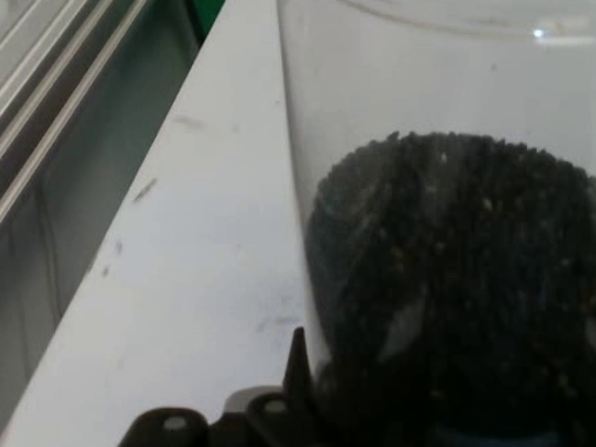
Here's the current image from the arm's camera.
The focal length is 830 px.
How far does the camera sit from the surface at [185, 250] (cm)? 39.2 centimeters.
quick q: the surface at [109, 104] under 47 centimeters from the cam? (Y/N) N
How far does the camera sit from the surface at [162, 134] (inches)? Somewhere near 18.2 inches.
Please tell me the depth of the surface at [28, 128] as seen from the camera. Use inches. It's about 22.4 inches away.
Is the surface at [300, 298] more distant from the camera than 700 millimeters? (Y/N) N
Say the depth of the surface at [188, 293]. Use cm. Close to 37.2 centimeters.
